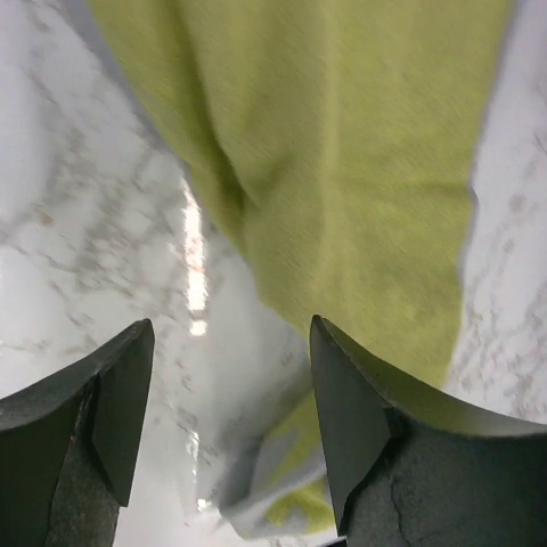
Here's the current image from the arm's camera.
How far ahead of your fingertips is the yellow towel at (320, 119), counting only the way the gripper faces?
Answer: about 0.075m
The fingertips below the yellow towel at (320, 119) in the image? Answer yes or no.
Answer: yes
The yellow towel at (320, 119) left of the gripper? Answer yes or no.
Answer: no
